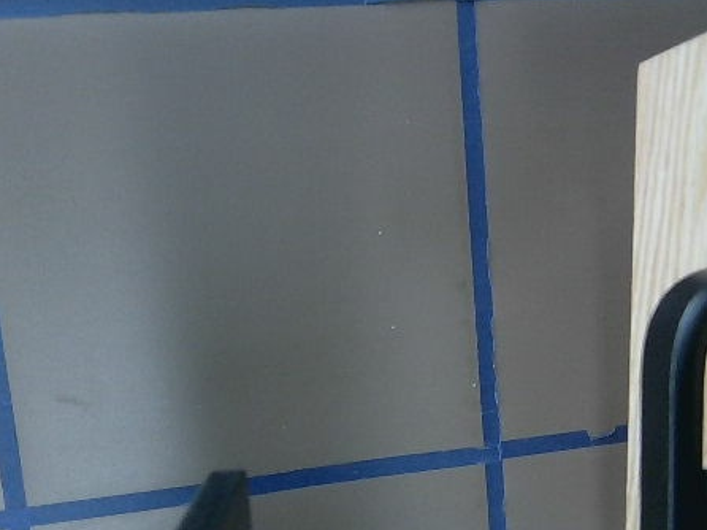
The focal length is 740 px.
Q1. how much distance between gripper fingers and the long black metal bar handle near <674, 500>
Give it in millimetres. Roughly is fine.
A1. 43 mm.

